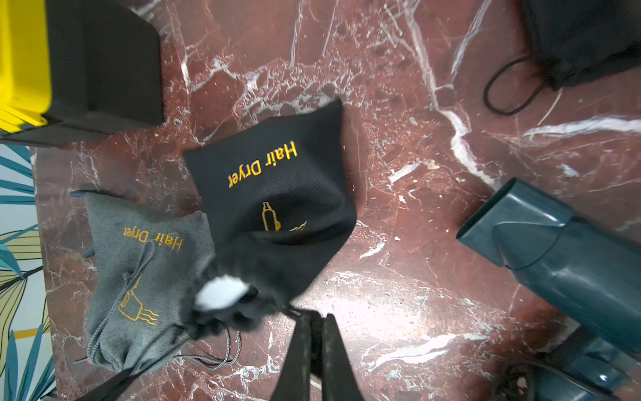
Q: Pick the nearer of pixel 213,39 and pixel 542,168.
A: pixel 542,168
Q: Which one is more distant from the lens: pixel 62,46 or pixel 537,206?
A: pixel 62,46
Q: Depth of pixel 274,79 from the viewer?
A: 28.7 cm
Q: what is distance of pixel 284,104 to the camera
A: 28.3 cm
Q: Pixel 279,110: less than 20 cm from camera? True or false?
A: false
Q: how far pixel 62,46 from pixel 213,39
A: 15.8 cm
